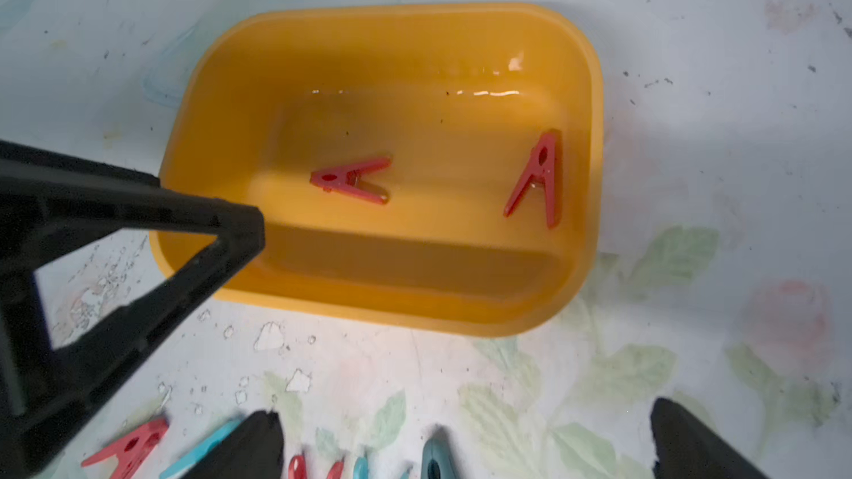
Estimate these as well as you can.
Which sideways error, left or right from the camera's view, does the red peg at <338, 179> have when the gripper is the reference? Left
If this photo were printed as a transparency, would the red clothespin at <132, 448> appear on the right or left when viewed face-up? Left
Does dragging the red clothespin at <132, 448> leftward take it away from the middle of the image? Yes
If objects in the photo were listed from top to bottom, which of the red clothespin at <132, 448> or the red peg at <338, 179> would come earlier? The red peg
